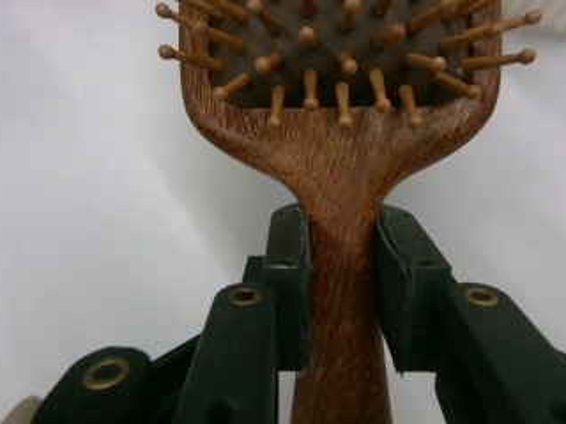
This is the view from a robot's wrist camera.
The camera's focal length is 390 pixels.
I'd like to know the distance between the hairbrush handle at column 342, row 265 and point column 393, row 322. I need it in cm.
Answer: Around 1.6 centimetres.
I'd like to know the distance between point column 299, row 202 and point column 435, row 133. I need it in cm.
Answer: Around 3.3 centimetres.
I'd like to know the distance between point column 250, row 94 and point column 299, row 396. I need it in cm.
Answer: Around 6.6 centimetres.
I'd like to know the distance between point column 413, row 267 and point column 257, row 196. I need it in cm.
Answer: Around 10.5 centimetres.
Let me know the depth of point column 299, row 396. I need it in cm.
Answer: It's 8.1 centimetres away.
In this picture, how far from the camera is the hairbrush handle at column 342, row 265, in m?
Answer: About 0.083 metres.
